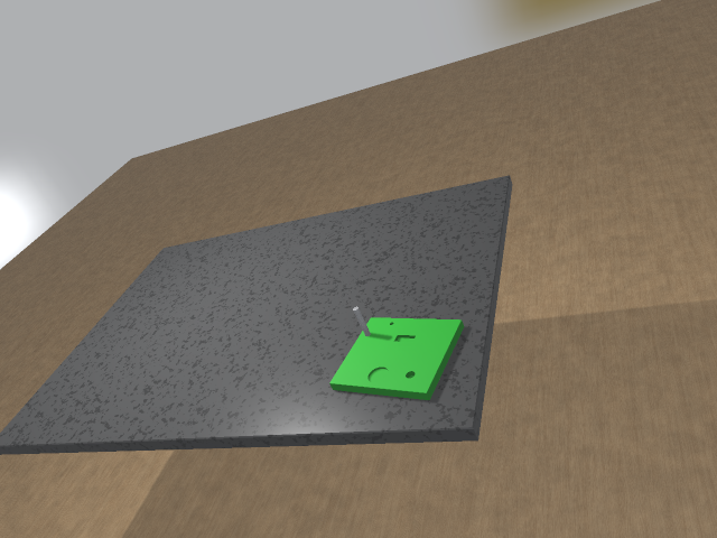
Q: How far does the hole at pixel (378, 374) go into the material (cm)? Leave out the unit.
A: 0.4
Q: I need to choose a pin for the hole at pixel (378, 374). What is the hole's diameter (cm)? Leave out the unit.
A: 3.7
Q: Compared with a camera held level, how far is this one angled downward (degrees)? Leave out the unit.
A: 30
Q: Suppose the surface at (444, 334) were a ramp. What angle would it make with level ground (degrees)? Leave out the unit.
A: 0
